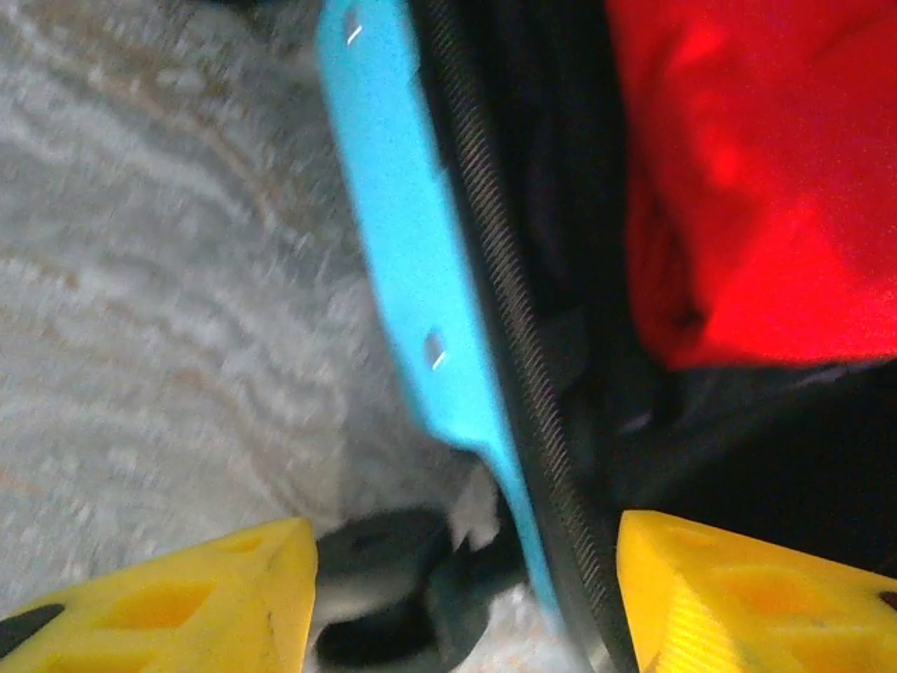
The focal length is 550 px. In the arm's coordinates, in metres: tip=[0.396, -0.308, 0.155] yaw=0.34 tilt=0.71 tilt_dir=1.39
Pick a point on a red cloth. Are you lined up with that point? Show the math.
Red cloth: pixel (810, 150)
Where the gripper would land if it went straight down: (328, 475)
Gap right in the picture ≈ 0.096 m
Gap up in the picture ≈ 0.089 m
Picture right, in the arm's axes = (cos(yaw), sin(yaw)) = (cos(0.34), sin(0.34)) = (0.943, 0.333)
Picture up, in the arm's axes = (-sin(yaw), cos(yaw)) = (-0.333, 0.943)
Move = gap right × picture right + gap up × picture up = 0.096 × (0.943, 0.333) + 0.089 × (-0.333, 0.943) = (0.061, 0.116) m
New position = tip + move = (0.396, -0.308) + (0.061, 0.116) = (0.457, -0.192) m
Distance to move = √(0.061² + 0.116²) = 0.131 m
Lined up (within 0.02 m)? 0.131 ≥ 0.02, so no
